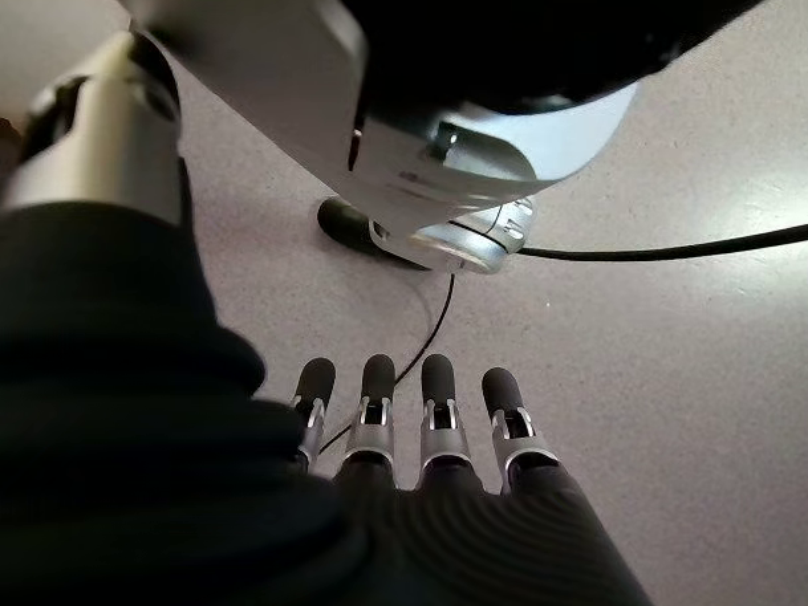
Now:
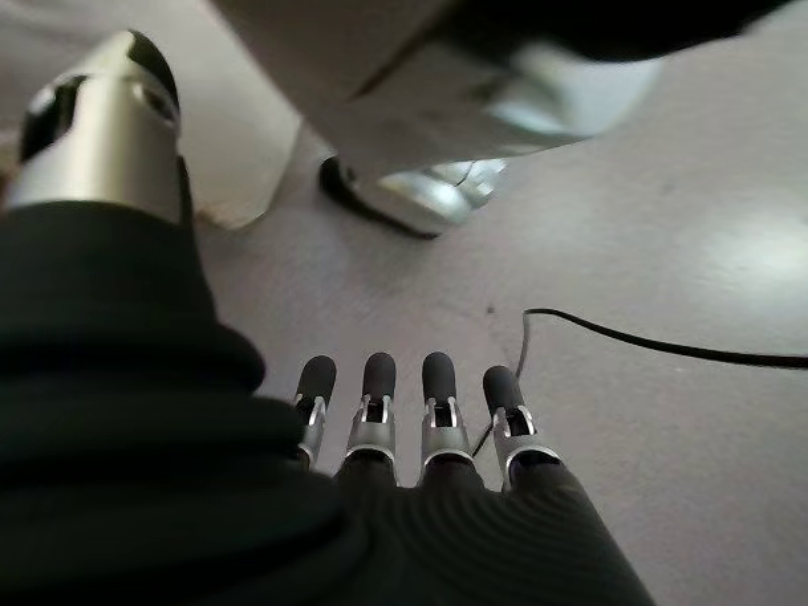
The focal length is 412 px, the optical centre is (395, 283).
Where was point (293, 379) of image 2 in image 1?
hidden
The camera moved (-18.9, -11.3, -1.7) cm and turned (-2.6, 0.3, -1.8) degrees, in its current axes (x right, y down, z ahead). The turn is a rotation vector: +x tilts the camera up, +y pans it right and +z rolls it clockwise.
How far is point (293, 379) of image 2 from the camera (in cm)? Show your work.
In image 1: hidden, so can't triangulate
Depth ≈ 57.6 cm
